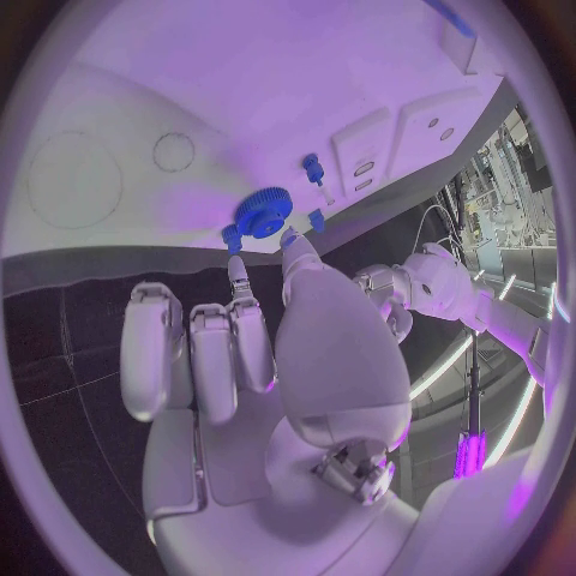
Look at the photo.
Q1. How far is the blue gear at (263, 213) from where the picture was taken? Tell me briefly.
A1. Roughly 14.2 cm from the viewpoint.

Q2. teleop here, will the blue gear at (263, 213) fit between the pads at 3.4 cm open?
A2. nope

